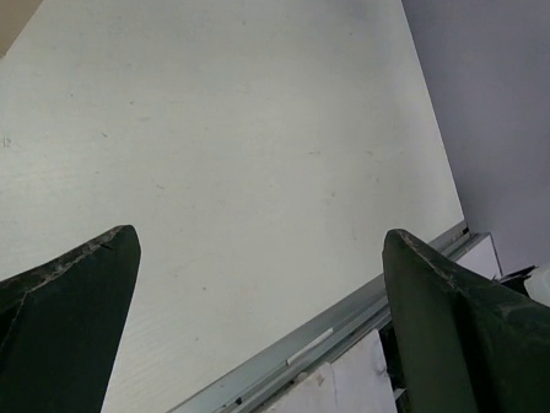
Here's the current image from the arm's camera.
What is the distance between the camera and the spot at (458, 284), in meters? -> 0.097 meters
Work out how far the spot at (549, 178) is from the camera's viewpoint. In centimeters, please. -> 74.8 centimeters
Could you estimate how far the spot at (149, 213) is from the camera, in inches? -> 14.2 inches
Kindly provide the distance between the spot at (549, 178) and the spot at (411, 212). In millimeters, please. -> 262 millimeters
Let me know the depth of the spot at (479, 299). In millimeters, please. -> 89 millimeters
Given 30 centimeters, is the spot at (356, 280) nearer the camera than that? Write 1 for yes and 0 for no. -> 0
